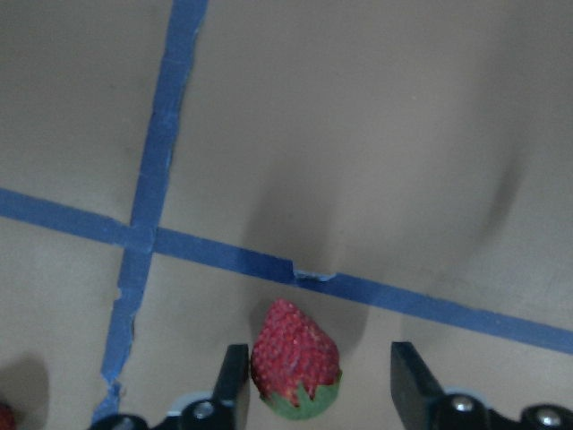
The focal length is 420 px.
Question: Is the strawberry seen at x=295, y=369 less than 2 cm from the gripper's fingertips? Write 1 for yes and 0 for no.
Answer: 0

